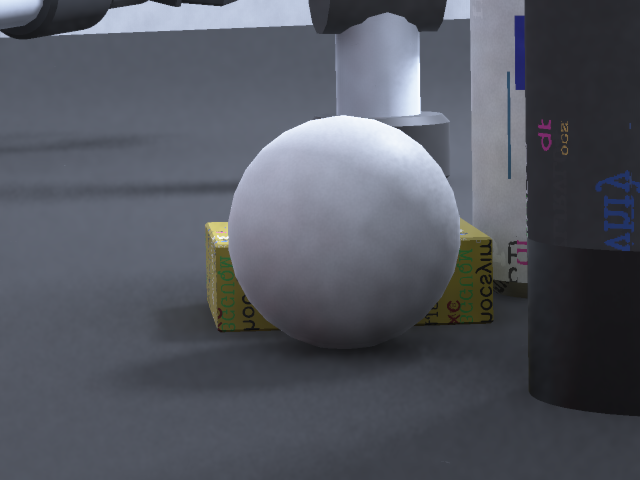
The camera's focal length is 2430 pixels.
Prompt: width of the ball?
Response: 6.5 cm.

